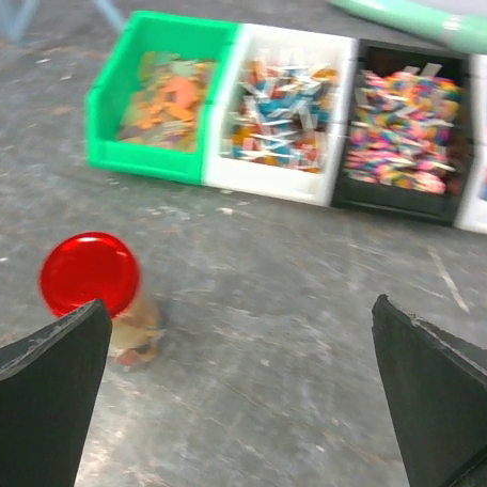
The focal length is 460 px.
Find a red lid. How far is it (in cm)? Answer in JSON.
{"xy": [89, 271], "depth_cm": 29.7}
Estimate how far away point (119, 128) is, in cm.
48.8
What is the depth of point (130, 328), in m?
0.33
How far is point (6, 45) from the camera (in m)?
0.59
